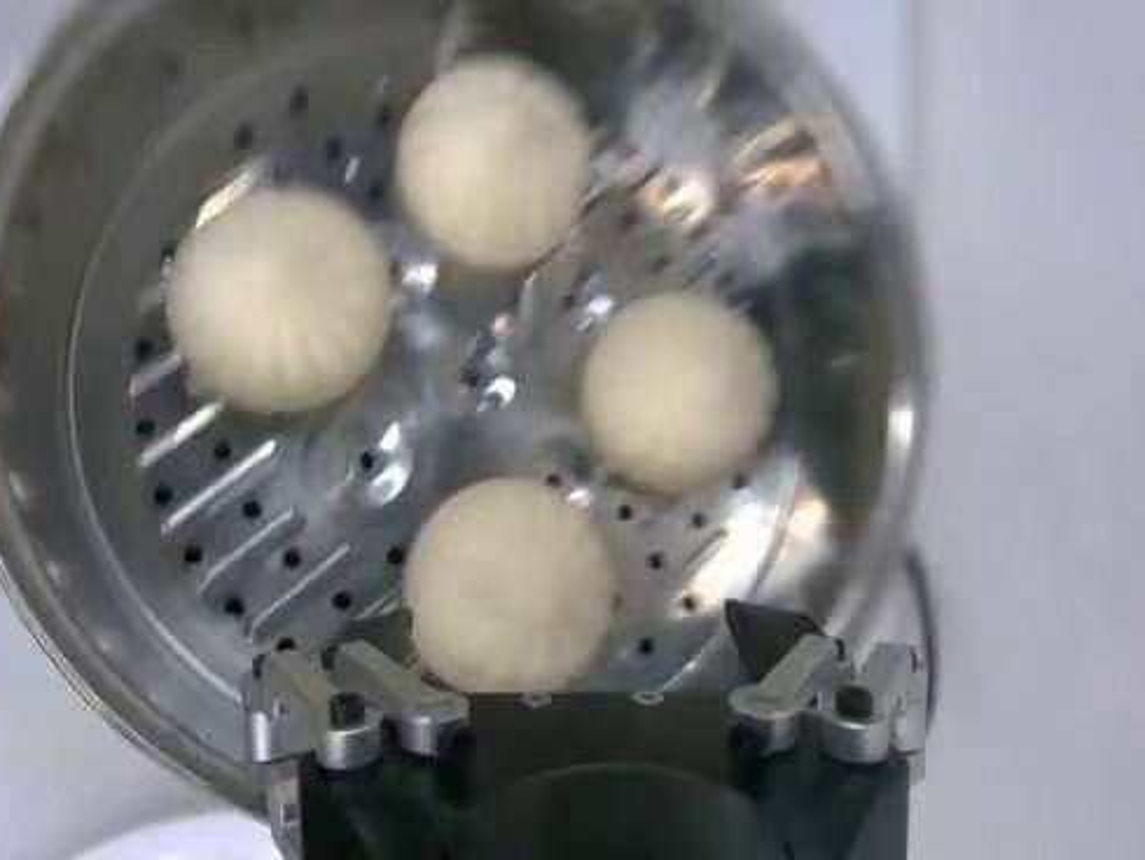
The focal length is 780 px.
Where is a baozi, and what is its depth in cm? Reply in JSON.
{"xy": [279, 295], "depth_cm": 24.5}
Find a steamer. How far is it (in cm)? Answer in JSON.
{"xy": [8, 468], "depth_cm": 20.3}
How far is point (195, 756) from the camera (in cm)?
20.9
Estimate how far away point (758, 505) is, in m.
0.293
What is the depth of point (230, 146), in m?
0.287
